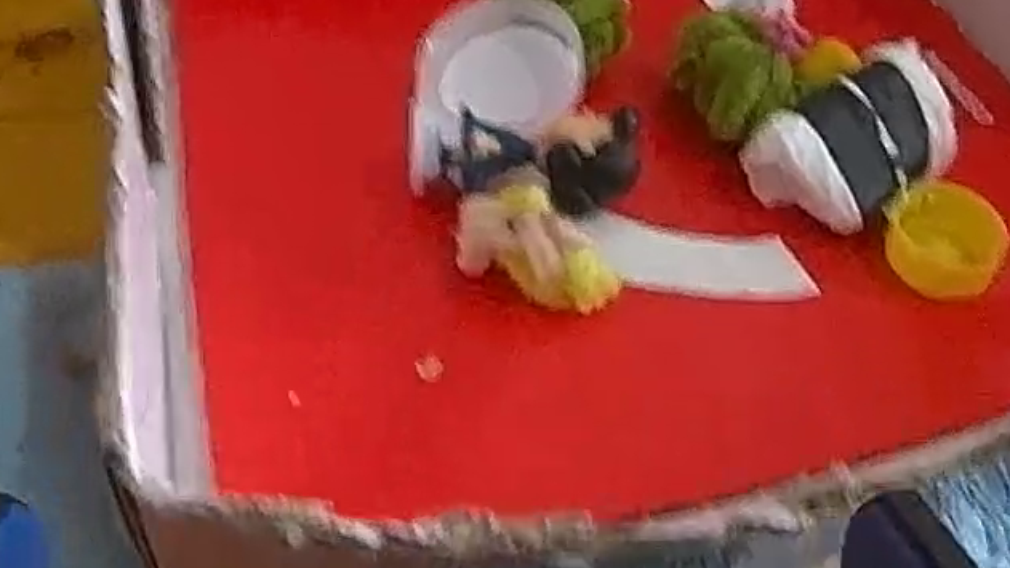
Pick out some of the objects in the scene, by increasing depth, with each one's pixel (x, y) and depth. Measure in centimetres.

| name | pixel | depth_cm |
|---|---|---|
| white paper strip | [649, 258] | 21.7 |
| yellow plastic lid | [945, 240] | 22.1 |
| black and white roll | [855, 143] | 22.4 |
| green yarn ball | [732, 74] | 23.7 |

